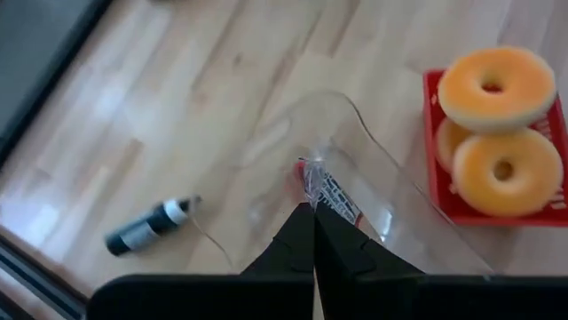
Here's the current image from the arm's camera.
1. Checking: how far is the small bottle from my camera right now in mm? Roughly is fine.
330mm.
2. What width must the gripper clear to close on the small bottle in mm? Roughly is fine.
31mm.
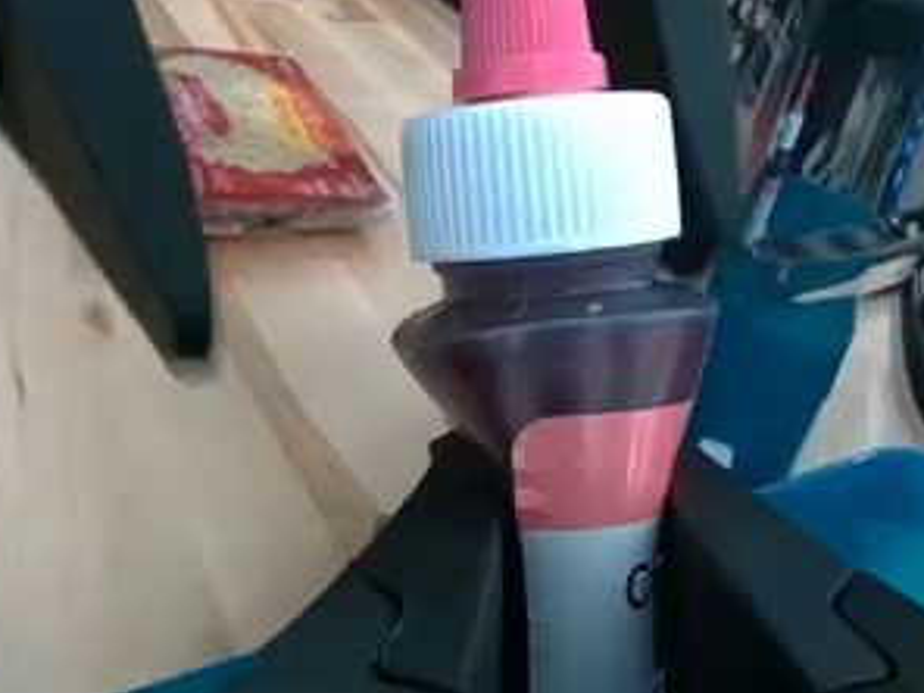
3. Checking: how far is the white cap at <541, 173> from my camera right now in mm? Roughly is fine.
88mm.
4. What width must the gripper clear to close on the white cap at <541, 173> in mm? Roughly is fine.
14mm.
